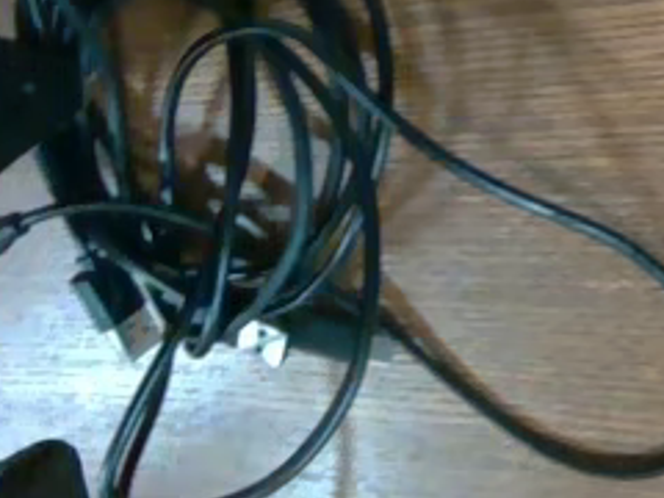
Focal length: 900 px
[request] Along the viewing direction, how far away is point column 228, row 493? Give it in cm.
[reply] It's roughly 29.1 centimeters from the lens.
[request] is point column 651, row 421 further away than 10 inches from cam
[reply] no
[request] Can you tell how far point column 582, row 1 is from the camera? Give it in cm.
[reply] 17.8 centimeters or so.
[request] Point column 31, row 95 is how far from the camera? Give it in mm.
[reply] I'd estimate 236 millimeters.
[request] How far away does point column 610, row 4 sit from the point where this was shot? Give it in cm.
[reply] 17.5 centimeters, roughly.
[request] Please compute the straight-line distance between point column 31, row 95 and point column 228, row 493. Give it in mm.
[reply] 131 millimeters
